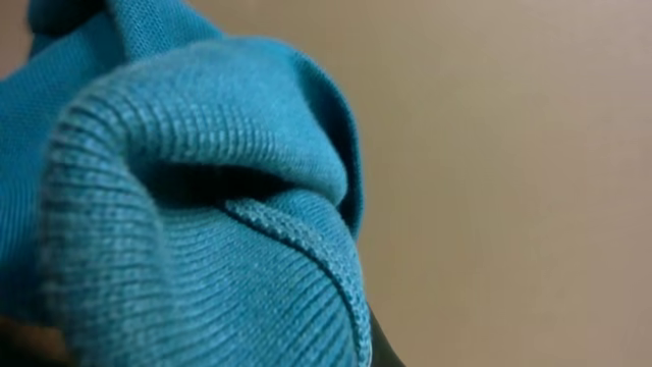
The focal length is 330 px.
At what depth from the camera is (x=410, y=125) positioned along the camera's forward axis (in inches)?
10.94

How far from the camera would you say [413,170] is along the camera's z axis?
278mm

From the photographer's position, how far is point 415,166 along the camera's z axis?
0.28 m
